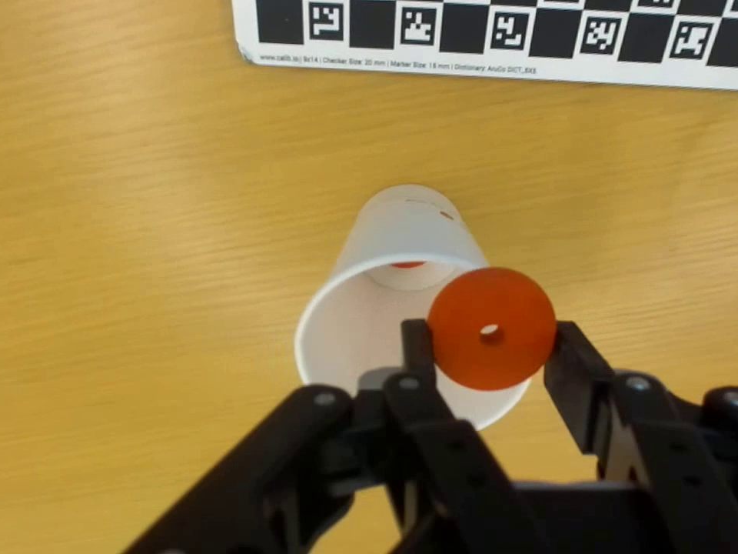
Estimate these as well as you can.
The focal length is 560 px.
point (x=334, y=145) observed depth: 28 centimeters
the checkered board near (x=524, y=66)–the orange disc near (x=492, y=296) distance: 14 centimeters
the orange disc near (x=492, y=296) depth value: 16 centimeters
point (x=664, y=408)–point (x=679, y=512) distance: 4 centimeters
